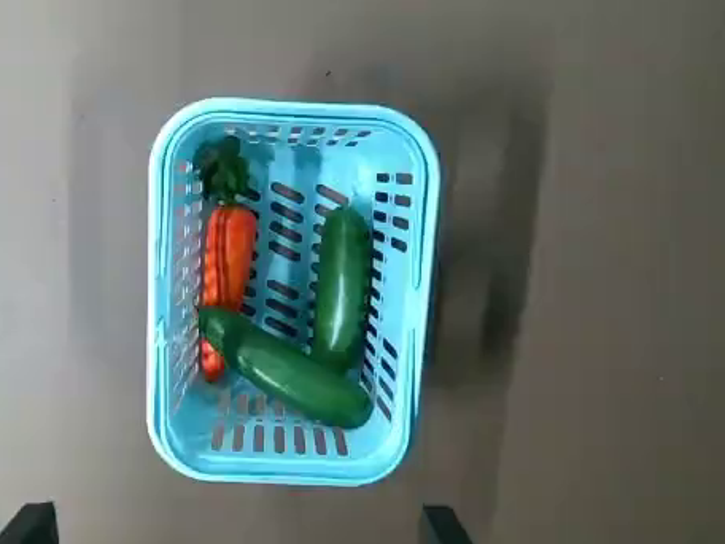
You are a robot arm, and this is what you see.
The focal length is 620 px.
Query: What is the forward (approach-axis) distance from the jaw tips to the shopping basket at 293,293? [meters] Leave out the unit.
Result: 0.432
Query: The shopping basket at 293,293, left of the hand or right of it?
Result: right
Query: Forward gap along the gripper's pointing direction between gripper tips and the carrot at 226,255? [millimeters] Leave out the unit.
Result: 390
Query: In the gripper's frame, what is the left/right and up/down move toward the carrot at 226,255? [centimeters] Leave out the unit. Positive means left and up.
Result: (3.7, 4.5)
